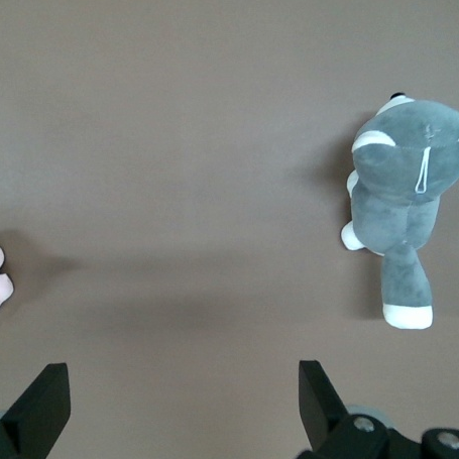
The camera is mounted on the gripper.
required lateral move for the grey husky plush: right
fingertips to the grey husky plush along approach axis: 9.3 inches
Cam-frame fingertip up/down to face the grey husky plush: up
